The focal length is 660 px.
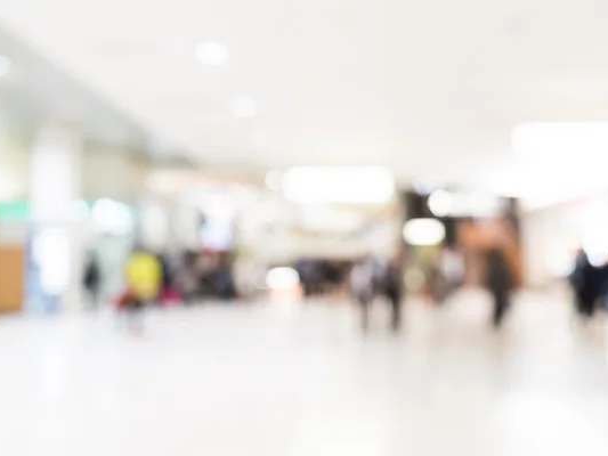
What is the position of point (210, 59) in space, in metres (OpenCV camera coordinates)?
(-1.36, -2.45, 9.63)

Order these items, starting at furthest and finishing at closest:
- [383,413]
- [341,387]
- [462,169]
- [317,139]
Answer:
1. [462,169]
2. [317,139]
3. [341,387]
4. [383,413]

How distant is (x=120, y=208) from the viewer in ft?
68.1

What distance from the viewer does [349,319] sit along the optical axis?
14.9 m

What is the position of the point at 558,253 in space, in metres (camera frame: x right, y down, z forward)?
(11.04, 1.11, 28.38)

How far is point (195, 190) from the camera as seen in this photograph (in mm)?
22744

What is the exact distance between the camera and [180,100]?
1236 centimetres

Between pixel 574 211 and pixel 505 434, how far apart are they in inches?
952

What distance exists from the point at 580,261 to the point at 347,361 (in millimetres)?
6765

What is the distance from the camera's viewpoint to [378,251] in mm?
26138

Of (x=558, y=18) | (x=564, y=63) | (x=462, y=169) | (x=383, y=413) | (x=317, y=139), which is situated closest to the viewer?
(x=383, y=413)

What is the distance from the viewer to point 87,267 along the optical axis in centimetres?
1762

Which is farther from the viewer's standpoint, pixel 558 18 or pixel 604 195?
pixel 604 195

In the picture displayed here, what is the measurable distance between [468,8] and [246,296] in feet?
51.1

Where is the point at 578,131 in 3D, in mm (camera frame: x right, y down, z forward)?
(6101, -2139, 14500)

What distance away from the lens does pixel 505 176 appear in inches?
896

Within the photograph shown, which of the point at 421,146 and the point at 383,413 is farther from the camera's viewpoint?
the point at 421,146

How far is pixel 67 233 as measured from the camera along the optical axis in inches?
650

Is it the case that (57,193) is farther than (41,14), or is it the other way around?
(57,193)

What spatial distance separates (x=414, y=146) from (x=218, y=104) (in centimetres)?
655

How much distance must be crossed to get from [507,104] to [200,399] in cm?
890

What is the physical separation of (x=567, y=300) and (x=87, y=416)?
69.8ft

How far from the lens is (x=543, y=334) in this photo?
11526 mm
